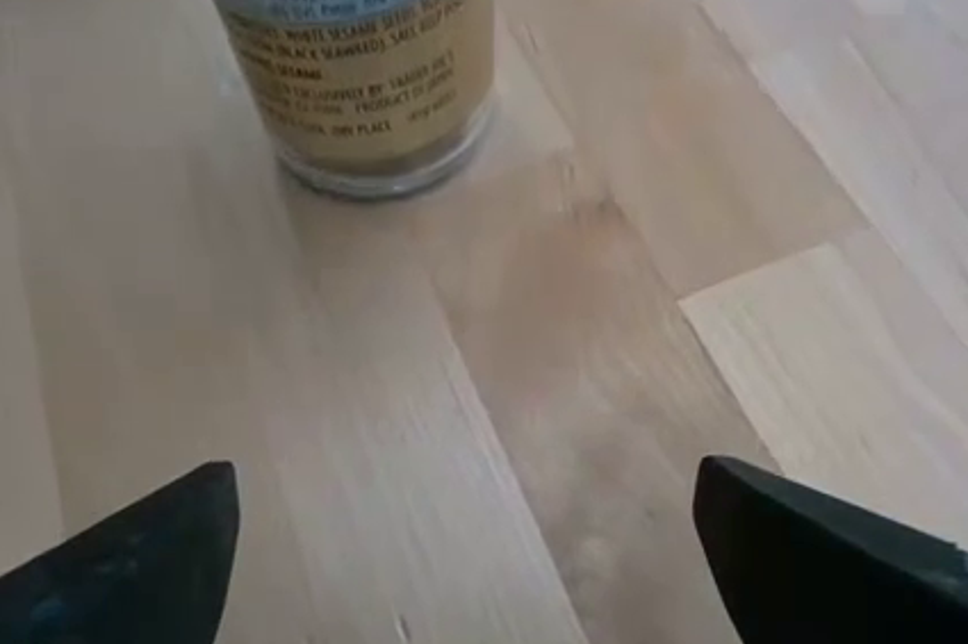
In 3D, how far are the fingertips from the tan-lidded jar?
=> Around 0.094 m
